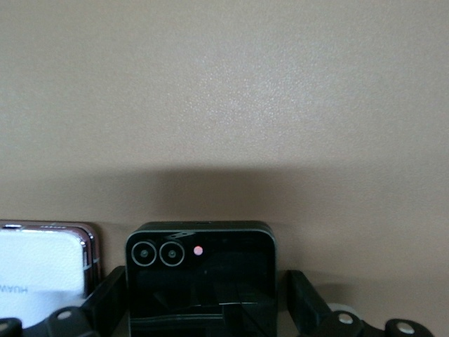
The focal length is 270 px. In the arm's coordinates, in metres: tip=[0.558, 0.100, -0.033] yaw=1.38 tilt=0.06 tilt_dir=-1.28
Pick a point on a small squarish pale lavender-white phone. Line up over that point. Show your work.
Small squarish pale lavender-white phone: pixel (41, 267)
Spot straight below the gripper: (209, 274)
Gap right in the picture ≈ -0.076 m
Gap up in the picture ≈ 0.022 m
Picture right, in the arm's axes = (cos(yaw), sin(yaw)) = (cos(1.38), sin(1.38)) = (0.190, 0.982)
Picture up, in the arm's axes = (-sin(yaw), cos(yaw)) = (-0.982, 0.190)
Move = gap right × picture right + gap up × picture up = -0.076 × (0.190, 0.982) + 0.022 × (-0.982, 0.190) = (-0.036, -0.070) m
Goal = tip + move = (0.558, 0.100) + (-0.036, -0.070) = (0.522, 0.030) m
Length of the move = √((-0.036)² + (-0.070)²) = 0.079 m
Lined up before moving (within 0.02 m)? 0.079 ≥ 0.02, so no
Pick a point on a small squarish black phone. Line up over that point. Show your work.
Small squarish black phone: pixel (202, 277)
Spot straight below the gripper: (209, 274)
Gap right in the picture ≈ 0.001 m
Gap up in the picture ≈ 0.019 m
Picture right, in the arm's axes = (cos(yaw), sin(yaw)) = (cos(1.38), sin(1.38)) = (0.190, 0.982)
Picture up, in the arm's axes = (-sin(yaw), cos(yaw)) = (-0.982, 0.190)
Move = gap right × picture right + gap up × picture up = 0.001 × (0.190, 0.982) + 0.019 × (-0.982, 0.190) = (-0.018, 0.005) m
Goal = tip + move = (0.558, 0.100) + (-0.018, 0.005) = (0.540, 0.105) m
Length of the move = √((-0.018)² + 0.005²) = 0.019 m
Lined up before moving (within 0.02 m)? 0.019 < 0.02, so yes
